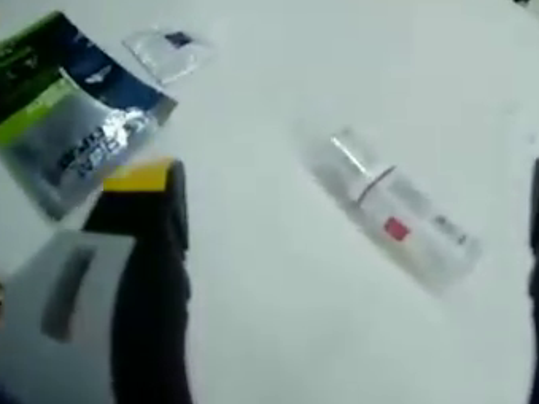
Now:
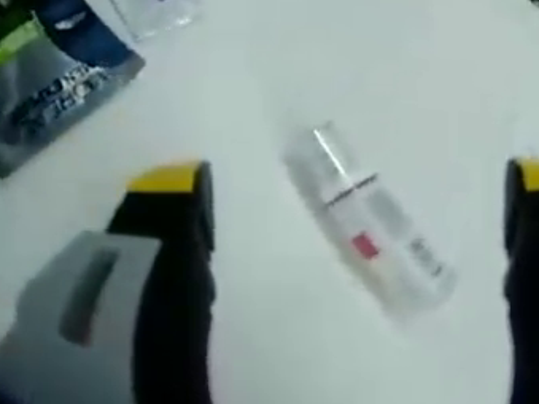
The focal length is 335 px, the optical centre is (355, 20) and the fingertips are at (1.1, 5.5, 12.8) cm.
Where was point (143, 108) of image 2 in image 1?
[180, 142]
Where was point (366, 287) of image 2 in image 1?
[401, 266]
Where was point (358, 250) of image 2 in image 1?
[389, 235]
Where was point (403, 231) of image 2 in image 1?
[425, 210]
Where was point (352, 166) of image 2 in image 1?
[371, 163]
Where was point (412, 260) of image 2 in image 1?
[438, 232]
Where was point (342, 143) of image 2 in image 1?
[361, 145]
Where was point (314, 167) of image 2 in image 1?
[339, 170]
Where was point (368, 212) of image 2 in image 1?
[393, 200]
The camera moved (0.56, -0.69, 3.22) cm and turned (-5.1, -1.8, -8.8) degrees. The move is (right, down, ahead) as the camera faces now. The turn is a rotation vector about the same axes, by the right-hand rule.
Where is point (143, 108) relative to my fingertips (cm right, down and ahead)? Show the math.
Same point in image 1: (180, 142)
Lens distortion: too large to triangulate
Depth ≈ 15.4 cm
Right of the camera ≈ -11.8 cm
Down from the camera ≈ 4.9 cm
Offset = (right, down, depth) − fingertips = (-11.8, 4.9, 15.4) − (1.1, 5.5, 12.8) = (-12.9, -0.6, 2.6) cm
Would closing now pinch that exact spot? no
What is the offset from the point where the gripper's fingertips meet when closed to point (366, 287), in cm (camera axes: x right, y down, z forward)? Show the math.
Same point in image 1: (401, 266)
Lens distortion: too large to triangulate
Depth ≈ 13.7 cm
Right of the camera ≈ 0.6 cm
Down from the camera ≈ 14.3 cm
Offset = (right, down, depth) − fingertips = (0.6, 14.3, 13.7) − (1.1, 5.5, 12.8) = (-0.5, 8.8, 0.9) cm
Would closing now pinch that exact spot? no
